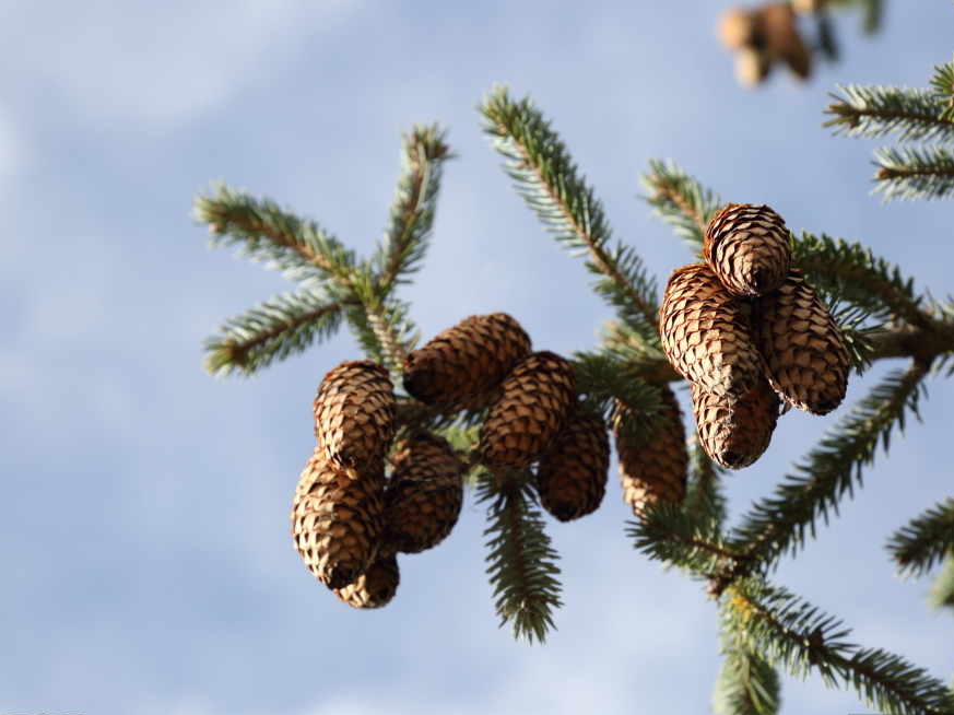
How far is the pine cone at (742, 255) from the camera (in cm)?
109.1
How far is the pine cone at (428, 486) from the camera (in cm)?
116.7
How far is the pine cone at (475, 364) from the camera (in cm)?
120.5
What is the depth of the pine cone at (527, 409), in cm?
116.7
